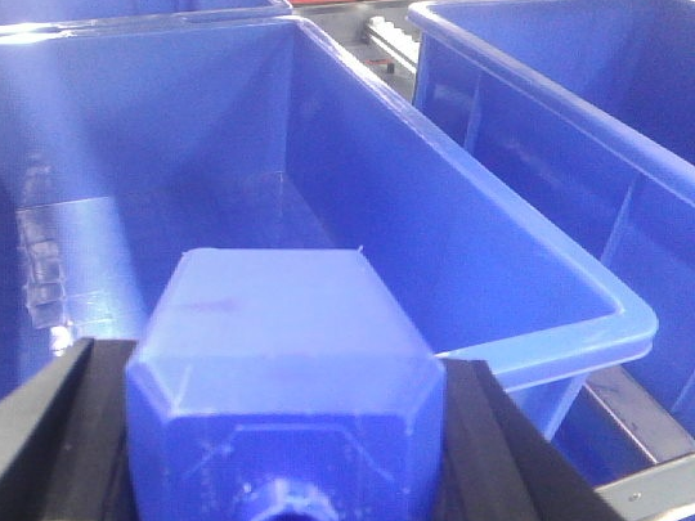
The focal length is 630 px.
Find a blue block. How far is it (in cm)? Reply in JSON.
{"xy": [287, 382], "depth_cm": 8.2}
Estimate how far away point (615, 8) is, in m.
0.762
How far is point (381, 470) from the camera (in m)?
0.080
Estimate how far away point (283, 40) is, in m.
0.633
